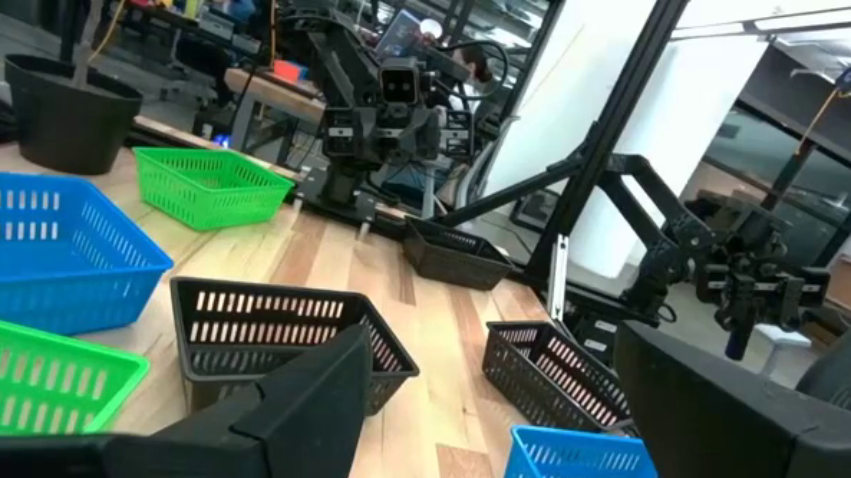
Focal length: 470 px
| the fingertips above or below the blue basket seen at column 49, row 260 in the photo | below |
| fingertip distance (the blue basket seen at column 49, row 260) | 42.2 cm |
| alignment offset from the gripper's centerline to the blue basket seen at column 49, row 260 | left: 33.3 cm, down: 6.8 cm |
